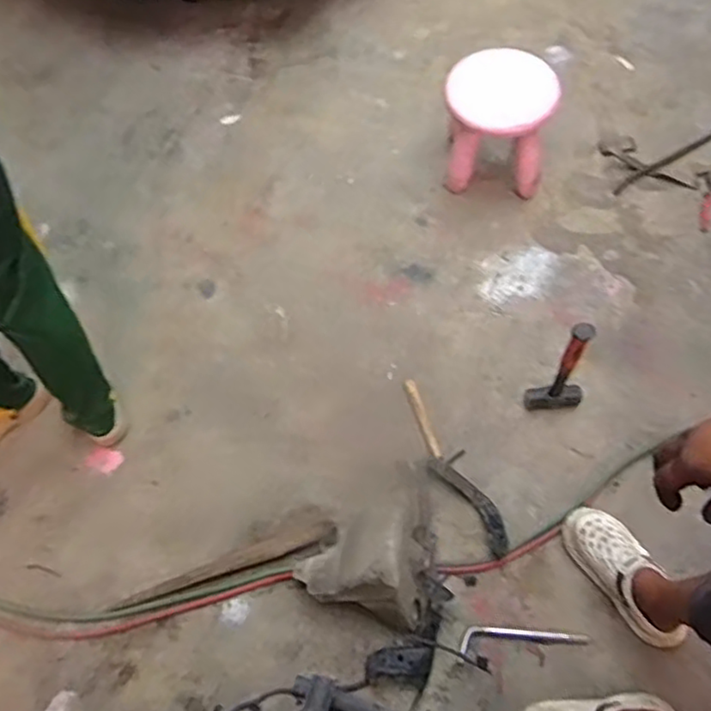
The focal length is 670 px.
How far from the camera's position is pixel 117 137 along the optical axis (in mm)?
2010

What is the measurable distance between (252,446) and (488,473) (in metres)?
0.55

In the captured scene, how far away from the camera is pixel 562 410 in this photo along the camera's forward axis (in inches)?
61.54

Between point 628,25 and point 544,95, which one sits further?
point 628,25

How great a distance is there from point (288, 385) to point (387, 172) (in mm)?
703

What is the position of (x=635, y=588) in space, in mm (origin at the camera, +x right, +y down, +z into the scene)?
(541, 450, 1285)

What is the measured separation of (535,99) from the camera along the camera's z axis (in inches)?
63.56

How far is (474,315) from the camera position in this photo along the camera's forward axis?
1682mm

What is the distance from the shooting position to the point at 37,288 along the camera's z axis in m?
1.28

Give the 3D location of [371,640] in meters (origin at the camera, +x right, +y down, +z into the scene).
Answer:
(0.033, 0.583, 1.363)

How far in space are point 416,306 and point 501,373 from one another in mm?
273

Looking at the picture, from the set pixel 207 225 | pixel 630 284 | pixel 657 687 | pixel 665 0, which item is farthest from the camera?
pixel 665 0

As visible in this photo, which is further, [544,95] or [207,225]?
[207,225]

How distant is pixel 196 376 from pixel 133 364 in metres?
0.17

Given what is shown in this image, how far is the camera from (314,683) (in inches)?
37.83

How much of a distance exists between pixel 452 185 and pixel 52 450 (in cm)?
123.3

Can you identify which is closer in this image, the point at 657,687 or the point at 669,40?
the point at 657,687

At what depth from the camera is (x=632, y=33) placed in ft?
6.71

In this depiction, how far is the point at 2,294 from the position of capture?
1.25 m

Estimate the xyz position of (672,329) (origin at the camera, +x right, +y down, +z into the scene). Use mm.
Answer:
(782, -65, 1640)

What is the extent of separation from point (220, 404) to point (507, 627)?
0.81 meters

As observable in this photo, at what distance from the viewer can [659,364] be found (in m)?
1.60

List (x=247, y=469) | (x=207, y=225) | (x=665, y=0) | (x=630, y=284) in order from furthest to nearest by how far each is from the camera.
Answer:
(x=665, y=0), (x=207, y=225), (x=630, y=284), (x=247, y=469)
